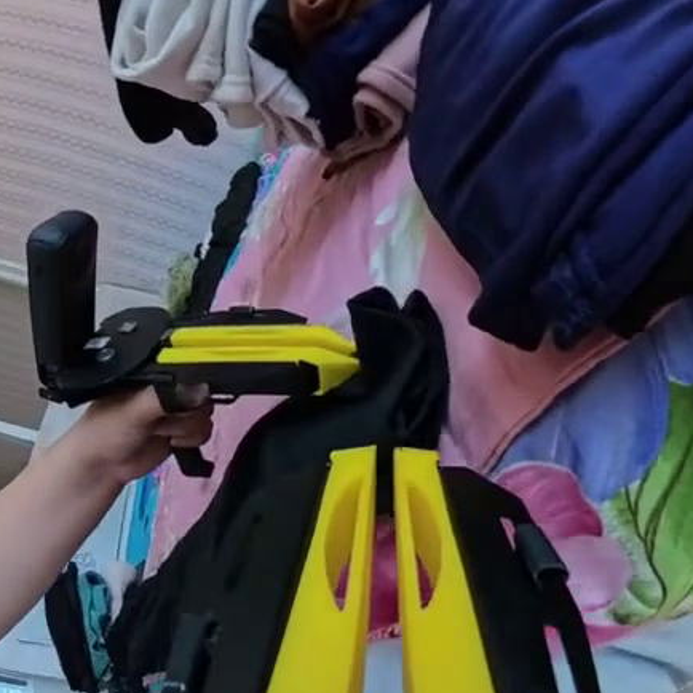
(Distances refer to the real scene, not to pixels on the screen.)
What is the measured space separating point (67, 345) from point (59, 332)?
0.012 metres

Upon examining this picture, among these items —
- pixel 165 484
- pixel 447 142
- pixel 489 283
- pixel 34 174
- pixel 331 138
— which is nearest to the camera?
pixel 489 283

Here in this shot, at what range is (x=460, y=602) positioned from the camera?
0.220ft

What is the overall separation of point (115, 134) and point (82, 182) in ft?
1.063

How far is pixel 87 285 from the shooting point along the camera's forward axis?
25.0 centimetres

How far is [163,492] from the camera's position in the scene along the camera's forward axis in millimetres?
1171

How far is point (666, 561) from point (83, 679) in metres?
1.464

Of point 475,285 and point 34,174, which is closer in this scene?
point 475,285

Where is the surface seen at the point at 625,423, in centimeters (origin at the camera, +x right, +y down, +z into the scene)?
(11.4, 2.7, 15.9)

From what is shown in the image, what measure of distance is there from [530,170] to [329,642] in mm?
167

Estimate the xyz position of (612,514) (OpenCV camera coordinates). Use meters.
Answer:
(0.114, 0.067, 0.159)

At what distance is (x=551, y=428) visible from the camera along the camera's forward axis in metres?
0.183

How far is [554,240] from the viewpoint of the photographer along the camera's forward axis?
132 mm

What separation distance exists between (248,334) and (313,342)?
3.9 centimetres

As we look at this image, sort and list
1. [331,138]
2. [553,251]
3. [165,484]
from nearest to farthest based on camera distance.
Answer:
[553,251] < [331,138] < [165,484]

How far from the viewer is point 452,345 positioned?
24.8 cm

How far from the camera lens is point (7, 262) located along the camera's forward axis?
229.1cm

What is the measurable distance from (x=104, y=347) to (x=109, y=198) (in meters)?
2.371

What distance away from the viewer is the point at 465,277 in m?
0.256

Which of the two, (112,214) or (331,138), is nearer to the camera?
(331,138)

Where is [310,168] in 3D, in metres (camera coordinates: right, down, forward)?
(-0.060, -0.292, 0.716)

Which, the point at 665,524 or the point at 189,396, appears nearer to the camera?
the point at 665,524

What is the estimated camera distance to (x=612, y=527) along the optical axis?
159 millimetres
